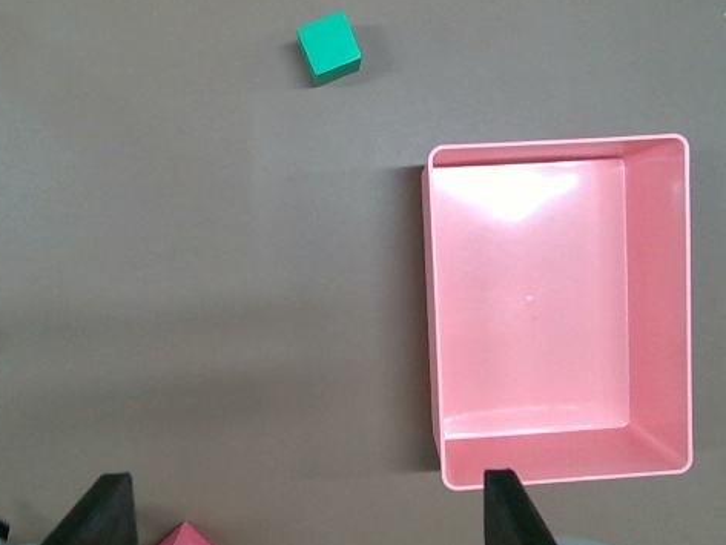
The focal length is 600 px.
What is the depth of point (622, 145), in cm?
57.5
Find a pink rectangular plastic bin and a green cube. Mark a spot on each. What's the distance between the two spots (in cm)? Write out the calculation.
Pink rectangular plastic bin: at (557, 238), depth ≈ 63.9 cm
Green cube: at (330, 46), depth ≈ 57.4 cm
Difference in the image plane ≈ 30.4 cm
Depth difference = 63.9 - 57.4 = 6.5 cm
Straight-line distance = sqrt(difference in the image plane^2 + depth difference^2) = sqrt(30.4^2 + 6.5^2) = 31.1 cm
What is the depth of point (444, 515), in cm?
65.9
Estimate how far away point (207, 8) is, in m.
0.608
